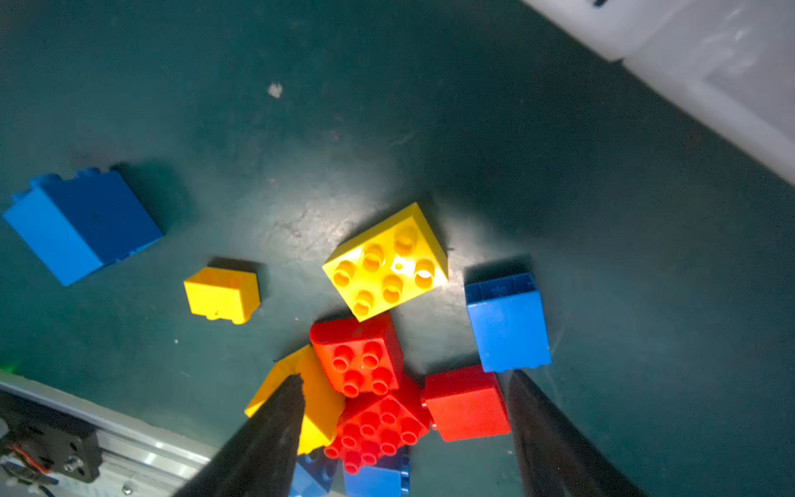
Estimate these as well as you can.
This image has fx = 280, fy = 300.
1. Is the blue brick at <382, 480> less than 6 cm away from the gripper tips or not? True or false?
false
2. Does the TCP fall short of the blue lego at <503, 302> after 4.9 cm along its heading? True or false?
false
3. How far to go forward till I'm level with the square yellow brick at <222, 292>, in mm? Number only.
55
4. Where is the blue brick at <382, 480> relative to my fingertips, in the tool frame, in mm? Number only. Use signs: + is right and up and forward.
[-10, -124, 35]
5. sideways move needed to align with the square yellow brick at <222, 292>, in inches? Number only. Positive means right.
-3.6
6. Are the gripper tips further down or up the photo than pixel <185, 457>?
up
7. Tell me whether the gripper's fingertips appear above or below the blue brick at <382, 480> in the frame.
above
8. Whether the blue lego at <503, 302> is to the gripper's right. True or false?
true
